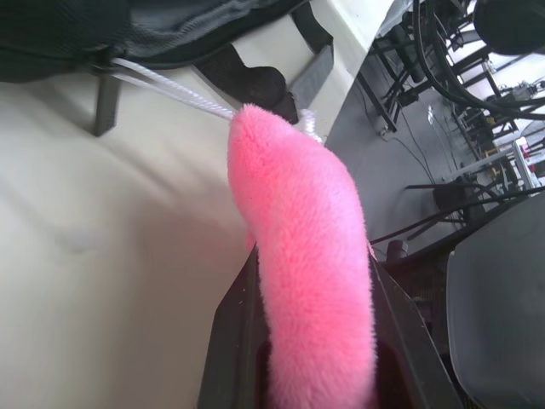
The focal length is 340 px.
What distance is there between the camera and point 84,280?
88 millimetres

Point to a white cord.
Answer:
(197, 101)

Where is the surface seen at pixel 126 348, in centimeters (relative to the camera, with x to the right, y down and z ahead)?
(-3.9, 3.9, 8.9)

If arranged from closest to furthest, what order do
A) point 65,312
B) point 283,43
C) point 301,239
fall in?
point 301,239 → point 65,312 → point 283,43

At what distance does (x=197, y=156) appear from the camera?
5.17 inches

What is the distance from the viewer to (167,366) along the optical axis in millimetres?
94

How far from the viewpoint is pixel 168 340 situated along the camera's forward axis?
0.320 feet

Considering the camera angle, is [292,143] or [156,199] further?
[156,199]

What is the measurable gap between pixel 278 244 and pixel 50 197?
6.9 centimetres

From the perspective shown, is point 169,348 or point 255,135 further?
point 169,348

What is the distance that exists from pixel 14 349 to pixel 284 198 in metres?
0.069

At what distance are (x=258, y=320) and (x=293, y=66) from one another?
19.6 centimetres

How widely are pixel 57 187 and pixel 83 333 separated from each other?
0.040m

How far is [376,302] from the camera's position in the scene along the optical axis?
65mm

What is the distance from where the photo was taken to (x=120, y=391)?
0.084 m

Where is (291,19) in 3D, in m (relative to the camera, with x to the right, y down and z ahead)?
(0.014, -0.137, 0.252)

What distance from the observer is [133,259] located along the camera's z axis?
9.9cm

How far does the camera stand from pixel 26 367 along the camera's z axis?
7.3 cm
